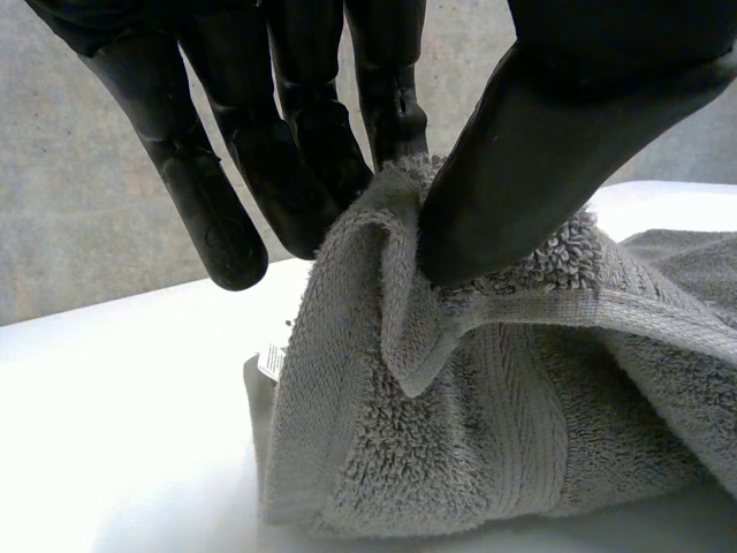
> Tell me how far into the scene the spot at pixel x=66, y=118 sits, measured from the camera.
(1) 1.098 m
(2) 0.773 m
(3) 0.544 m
(3) 0.544 m
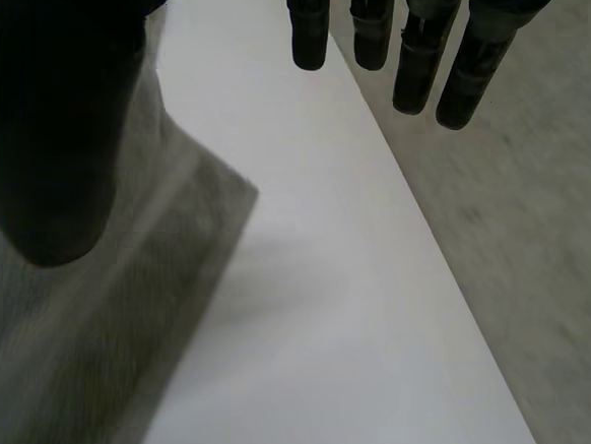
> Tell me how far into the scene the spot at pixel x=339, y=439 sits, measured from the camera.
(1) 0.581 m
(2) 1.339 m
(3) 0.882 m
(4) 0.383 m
(4) 0.383 m
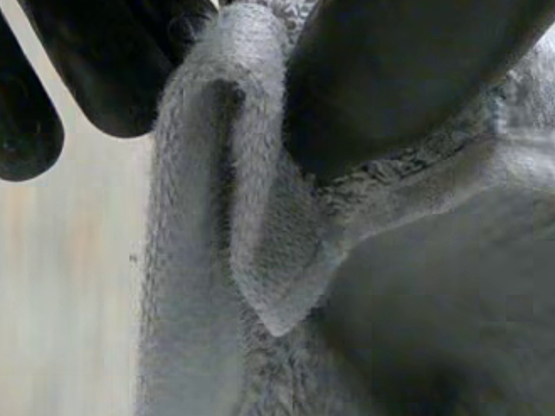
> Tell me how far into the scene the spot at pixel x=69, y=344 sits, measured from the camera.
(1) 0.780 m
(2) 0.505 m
(2) 0.505 m
